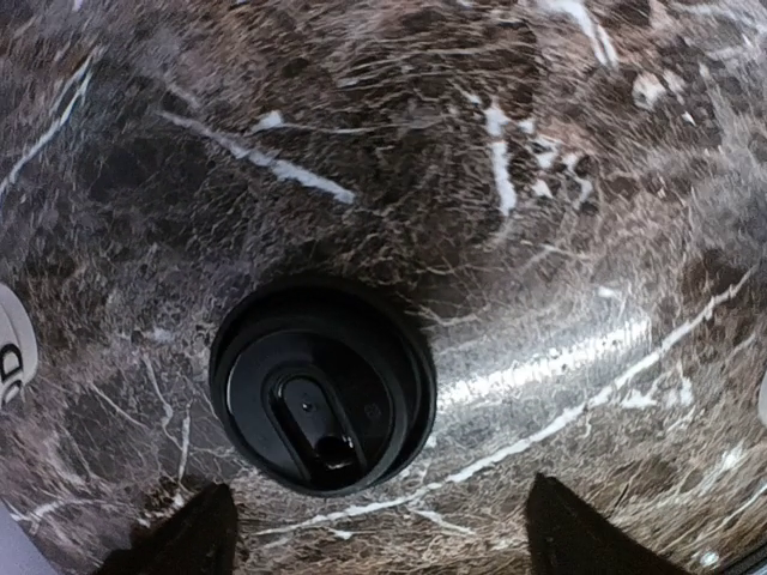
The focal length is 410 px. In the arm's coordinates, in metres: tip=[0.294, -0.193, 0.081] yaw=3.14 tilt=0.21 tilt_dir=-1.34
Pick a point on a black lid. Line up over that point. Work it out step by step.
Black lid: pixel (324, 382)
Spot straight below the gripper: (388, 415)
Error right in the picture ≈ -0.021 m
Error up in the picture ≈ 0.015 m
Picture right, in the arm's axes = (cos(yaw), sin(yaw)) = (cos(3.14), sin(3.14)) = (-1.000, 0.002)
Picture up, in the arm's axes = (-sin(yaw), cos(yaw)) = (-0.002, -1.000)
Move = error right × picture right + error up × picture up = -0.021 × (-1.000, 0.002) + 0.015 × (-0.002, -1.000) = (0.021, -0.015) m
New position = tip + move = (0.294, -0.193) + (0.021, -0.015) = (0.315, -0.208) m
Length of the move = √(0.021² + (-0.015)²) = 0.026 m
Lined up to begin with (within 0.02 m)? 0.026 ≥ 0.02, so no
